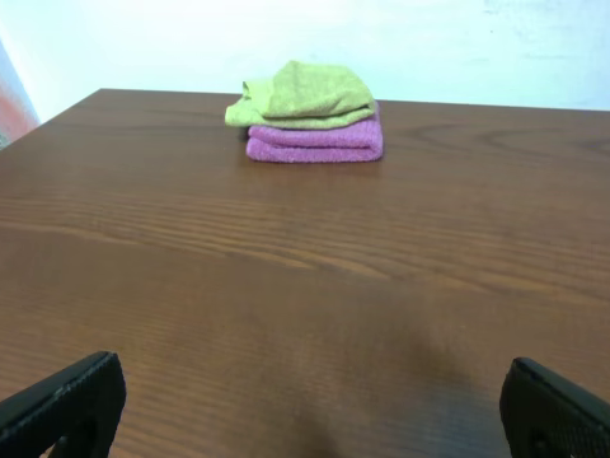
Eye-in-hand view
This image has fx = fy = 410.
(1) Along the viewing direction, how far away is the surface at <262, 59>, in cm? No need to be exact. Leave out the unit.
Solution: 61
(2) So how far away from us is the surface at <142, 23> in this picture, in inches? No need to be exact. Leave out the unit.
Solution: 24
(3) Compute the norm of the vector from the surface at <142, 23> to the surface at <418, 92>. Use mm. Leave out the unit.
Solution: 425
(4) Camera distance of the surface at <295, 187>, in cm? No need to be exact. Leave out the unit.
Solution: 43
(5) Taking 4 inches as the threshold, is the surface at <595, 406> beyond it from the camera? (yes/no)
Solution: No.
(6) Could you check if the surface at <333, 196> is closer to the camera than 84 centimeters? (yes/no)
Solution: Yes.
